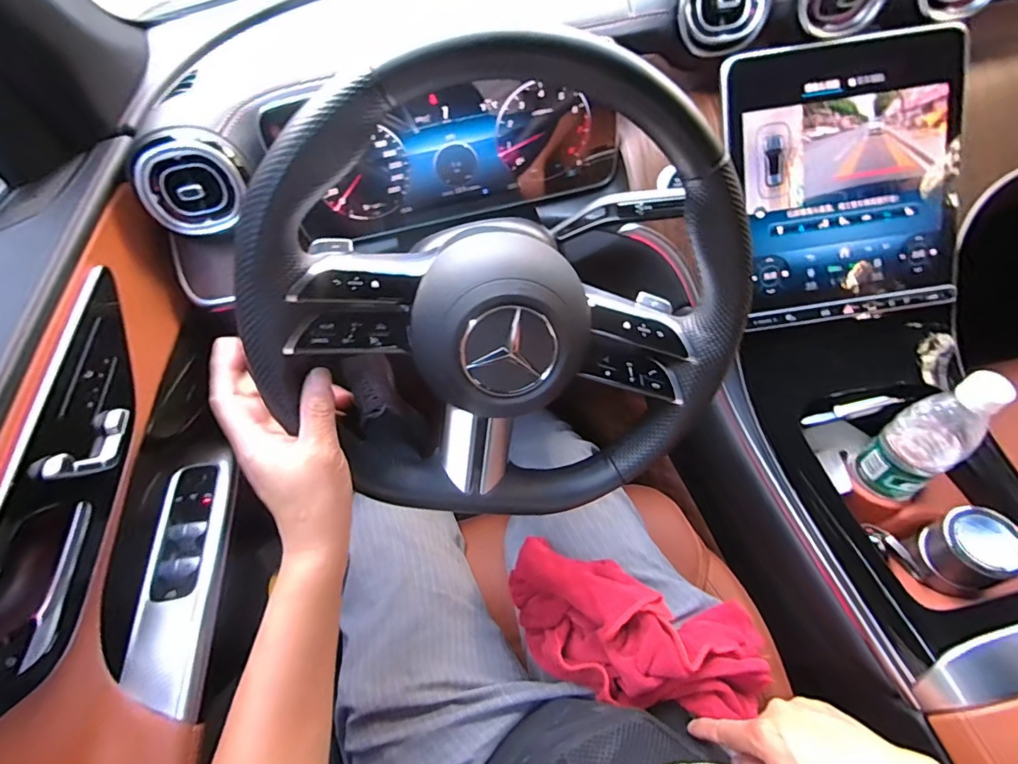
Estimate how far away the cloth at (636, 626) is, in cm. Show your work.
Edge pixels: (509, 591), (770, 679)
Actual size ≈ 28.6 cm
Size in pixels = √((770 − 509)² + (679 − 591)²) = 275 px
Focal length ≈ 500 px
Depth = focal length × actual size ÷ size in pixels = 500 × 28.6 ÷ 275 = 52.0 cm
